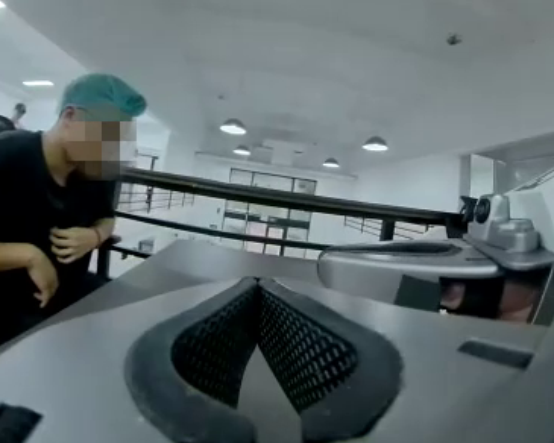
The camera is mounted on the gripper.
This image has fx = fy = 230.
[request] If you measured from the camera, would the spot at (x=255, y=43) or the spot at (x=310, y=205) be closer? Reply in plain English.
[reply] The spot at (x=310, y=205) is closer.
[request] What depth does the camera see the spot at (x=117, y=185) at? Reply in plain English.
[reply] It's about 3.2 ft away.
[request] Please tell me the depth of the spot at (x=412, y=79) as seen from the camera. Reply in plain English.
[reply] It's about 11.8 ft away.
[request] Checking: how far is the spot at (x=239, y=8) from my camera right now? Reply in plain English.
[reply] It's about 7.8 ft away.
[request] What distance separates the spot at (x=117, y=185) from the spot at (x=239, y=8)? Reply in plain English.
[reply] About 10.6 ft apart.
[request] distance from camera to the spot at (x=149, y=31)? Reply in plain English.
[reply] Close to 7.5 ft.
